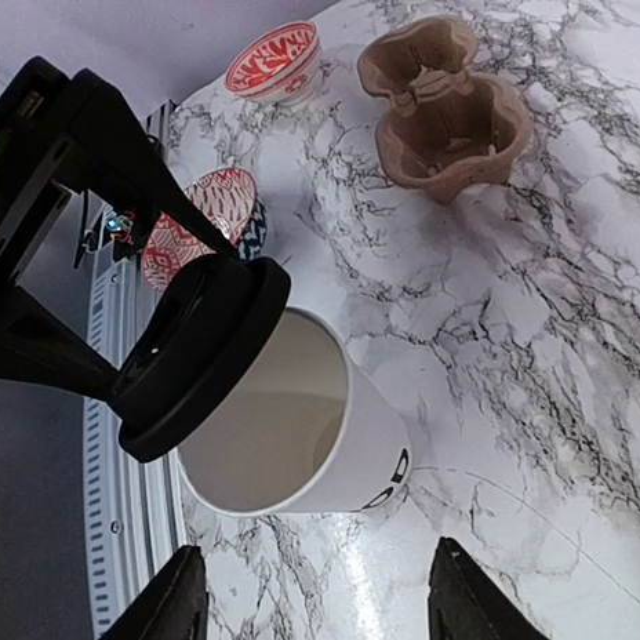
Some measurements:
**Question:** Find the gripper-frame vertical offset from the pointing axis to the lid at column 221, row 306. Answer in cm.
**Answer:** up by 3.2 centimeters

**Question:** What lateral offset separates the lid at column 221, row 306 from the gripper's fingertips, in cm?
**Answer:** left by 2.8 centimeters

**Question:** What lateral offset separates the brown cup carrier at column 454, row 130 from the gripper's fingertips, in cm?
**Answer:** right by 10.8 centimeters

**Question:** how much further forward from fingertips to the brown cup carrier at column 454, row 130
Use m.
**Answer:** roughly 0.299 meters

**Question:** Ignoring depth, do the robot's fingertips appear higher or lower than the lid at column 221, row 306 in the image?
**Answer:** lower

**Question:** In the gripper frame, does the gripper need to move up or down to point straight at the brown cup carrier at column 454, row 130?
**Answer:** up

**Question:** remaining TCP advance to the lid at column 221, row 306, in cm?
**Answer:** roughly 6.7 centimeters

